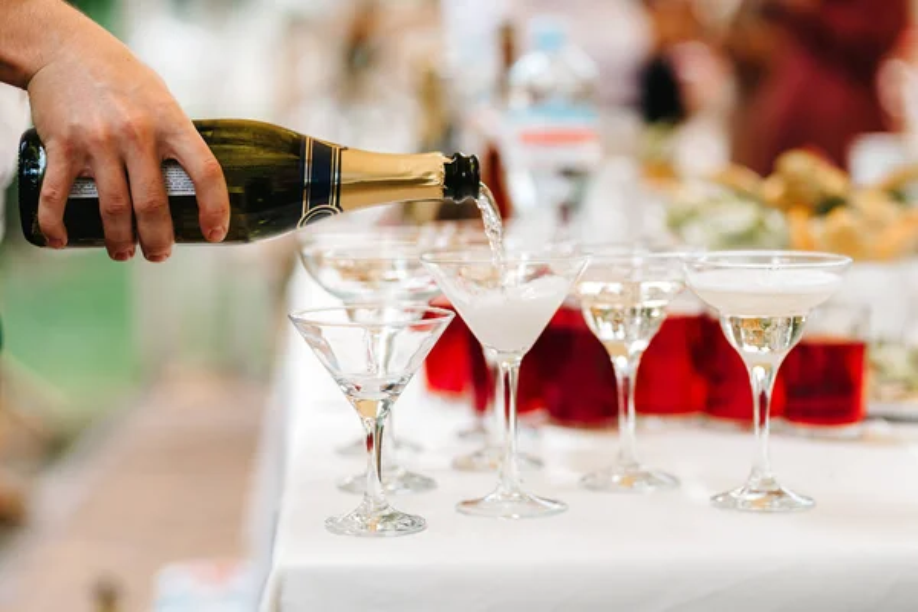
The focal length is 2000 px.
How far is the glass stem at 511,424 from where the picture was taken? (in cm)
131.4
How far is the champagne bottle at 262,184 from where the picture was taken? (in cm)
137.1
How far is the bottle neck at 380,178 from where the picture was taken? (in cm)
134.8
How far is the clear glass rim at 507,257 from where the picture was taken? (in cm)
129.7
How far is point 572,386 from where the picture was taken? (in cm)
158.7
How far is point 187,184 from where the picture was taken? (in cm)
128.0
